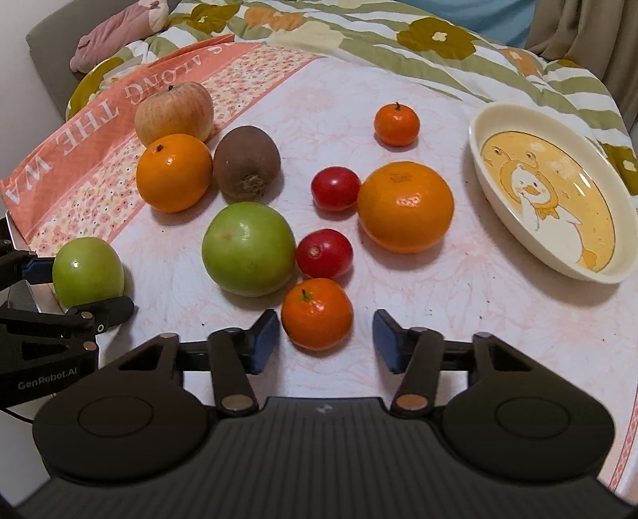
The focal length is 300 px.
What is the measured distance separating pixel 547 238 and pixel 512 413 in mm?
195

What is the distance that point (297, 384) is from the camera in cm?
14.8

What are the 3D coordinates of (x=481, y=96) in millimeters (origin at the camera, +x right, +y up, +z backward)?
(391, 372, -588)

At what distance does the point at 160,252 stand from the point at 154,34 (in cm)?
102.9

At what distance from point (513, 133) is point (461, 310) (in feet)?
0.663

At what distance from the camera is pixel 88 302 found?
0.137 meters

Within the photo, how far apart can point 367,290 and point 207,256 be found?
94 mm

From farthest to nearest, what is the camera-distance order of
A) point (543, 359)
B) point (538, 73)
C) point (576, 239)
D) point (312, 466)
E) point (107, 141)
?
1. point (538, 73)
2. point (107, 141)
3. point (576, 239)
4. point (543, 359)
5. point (312, 466)

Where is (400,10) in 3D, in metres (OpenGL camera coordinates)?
(0.275, 0.846, -0.785)

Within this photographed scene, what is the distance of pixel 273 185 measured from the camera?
21.9 cm

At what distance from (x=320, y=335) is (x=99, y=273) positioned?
138 millimetres

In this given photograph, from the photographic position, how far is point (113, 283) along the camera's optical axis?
0.154 metres

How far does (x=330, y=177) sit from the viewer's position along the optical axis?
0.189 m

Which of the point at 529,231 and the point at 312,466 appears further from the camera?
the point at 529,231

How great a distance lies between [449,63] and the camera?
0.638m

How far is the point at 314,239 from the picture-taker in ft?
0.518

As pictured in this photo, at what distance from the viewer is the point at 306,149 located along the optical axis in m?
0.238

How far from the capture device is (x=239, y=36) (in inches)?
31.52

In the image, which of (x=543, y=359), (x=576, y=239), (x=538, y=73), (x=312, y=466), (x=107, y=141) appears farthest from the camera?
(x=538, y=73)

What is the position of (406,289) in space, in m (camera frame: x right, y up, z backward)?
(0.051, -0.025, -0.175)

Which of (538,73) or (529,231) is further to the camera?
(538,73)

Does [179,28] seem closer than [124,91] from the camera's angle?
No
